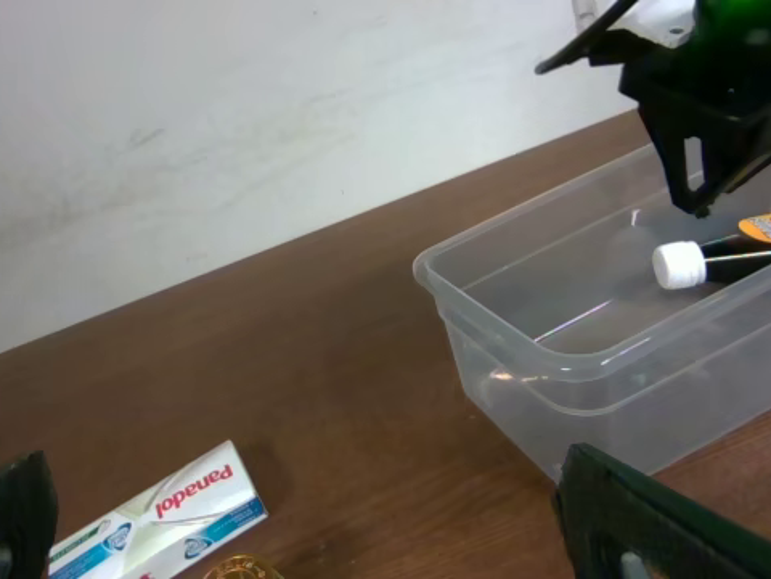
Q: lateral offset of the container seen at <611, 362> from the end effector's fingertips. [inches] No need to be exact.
4 inches right
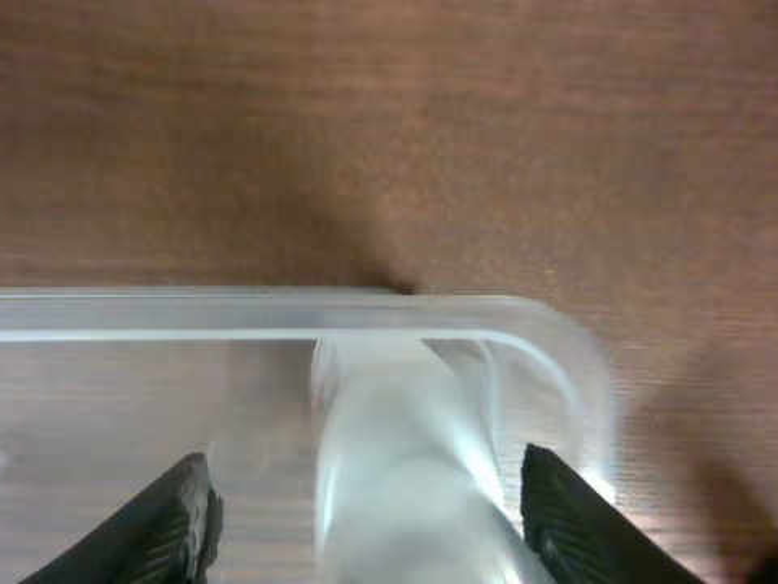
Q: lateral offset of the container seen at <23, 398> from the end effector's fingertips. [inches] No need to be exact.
4 inches left
